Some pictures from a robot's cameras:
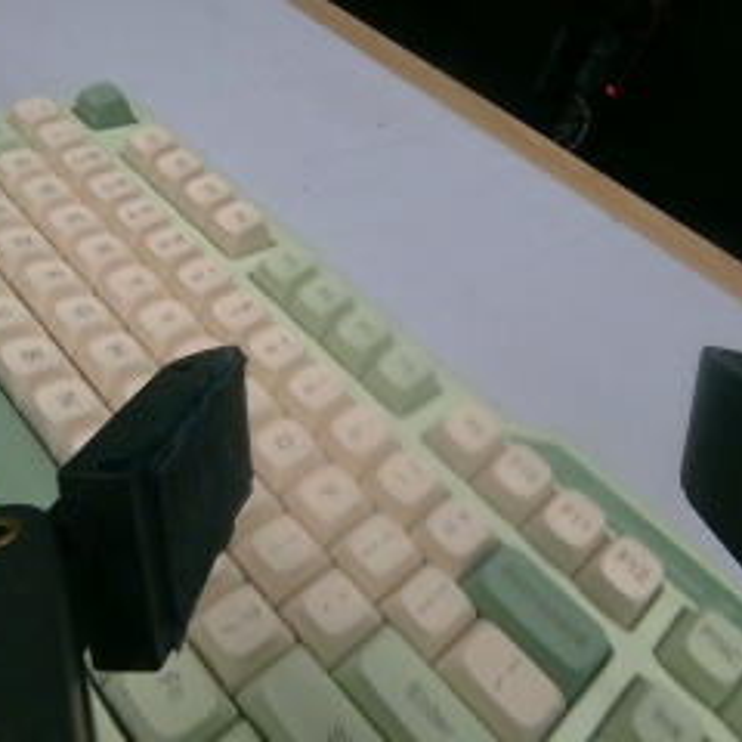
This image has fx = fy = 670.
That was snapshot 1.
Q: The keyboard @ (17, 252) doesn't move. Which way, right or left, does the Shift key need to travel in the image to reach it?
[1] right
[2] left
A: [2]
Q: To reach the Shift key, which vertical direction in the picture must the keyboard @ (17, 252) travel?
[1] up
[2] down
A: [2]
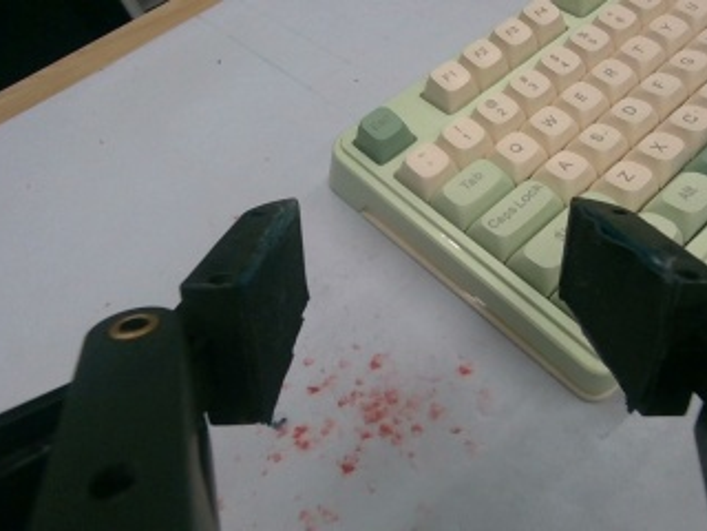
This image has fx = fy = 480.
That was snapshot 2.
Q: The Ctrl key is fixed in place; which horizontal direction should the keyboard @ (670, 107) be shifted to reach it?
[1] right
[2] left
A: [2]
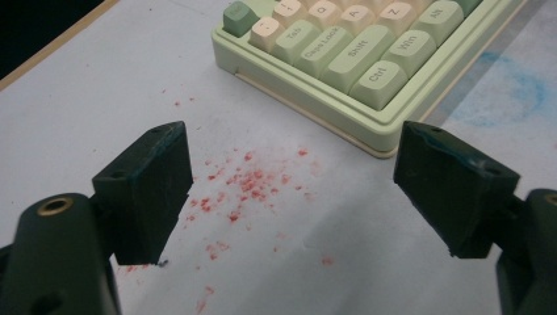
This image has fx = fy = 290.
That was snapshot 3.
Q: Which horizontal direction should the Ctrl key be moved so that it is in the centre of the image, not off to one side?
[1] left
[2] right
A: [1]
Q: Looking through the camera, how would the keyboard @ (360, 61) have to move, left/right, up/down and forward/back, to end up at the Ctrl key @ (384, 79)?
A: 0.8 centimetres to the right; 1.1 centimetres down; 0.9 centimetres back
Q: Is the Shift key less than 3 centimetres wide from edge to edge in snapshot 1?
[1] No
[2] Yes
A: [2]
